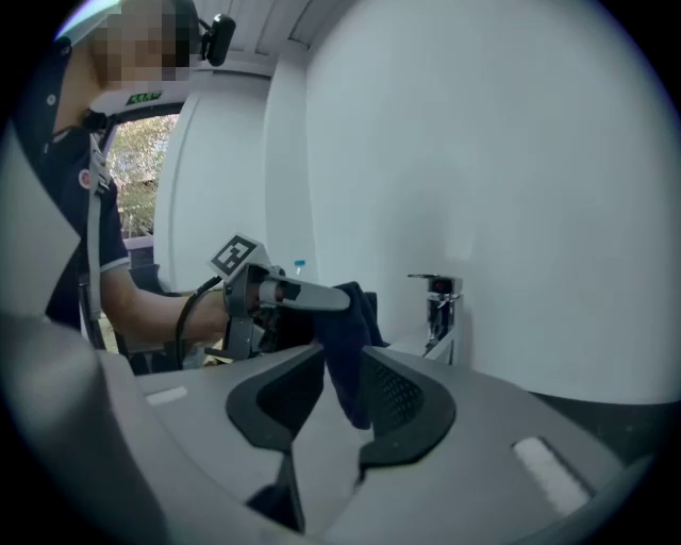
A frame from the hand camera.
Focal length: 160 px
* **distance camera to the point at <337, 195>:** 49 centimeters.
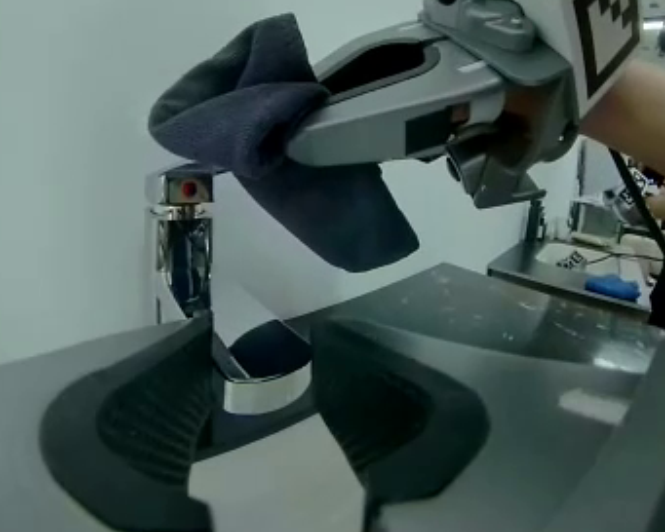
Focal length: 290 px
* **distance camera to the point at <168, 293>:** 17 centimeters.
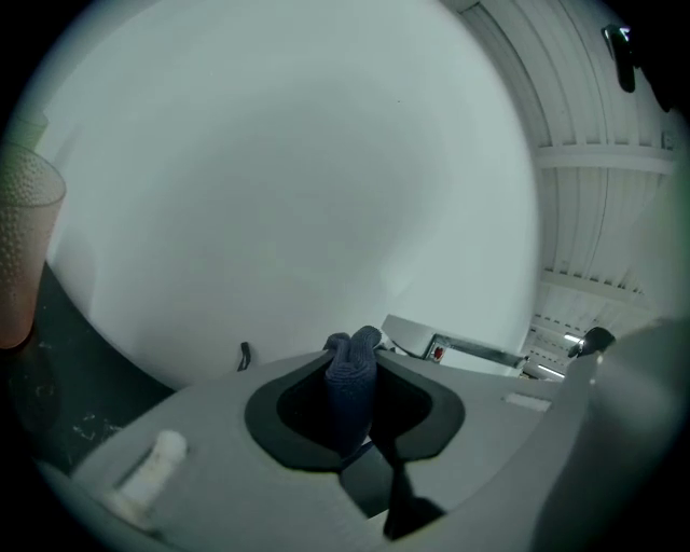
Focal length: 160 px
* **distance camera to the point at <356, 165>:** 14 centimeters.
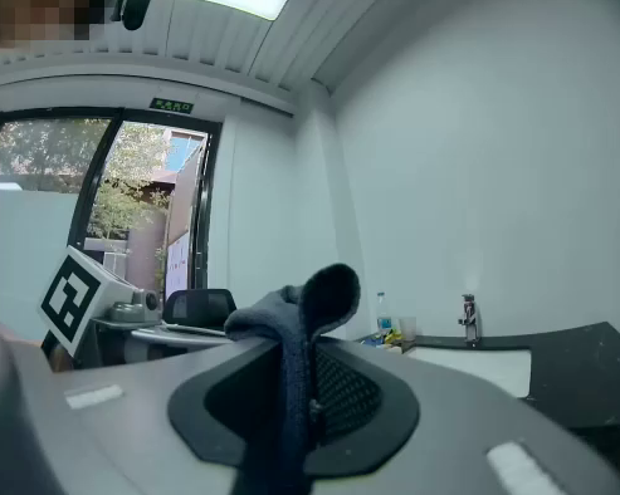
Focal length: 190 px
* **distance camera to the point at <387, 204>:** 98 centimeters.
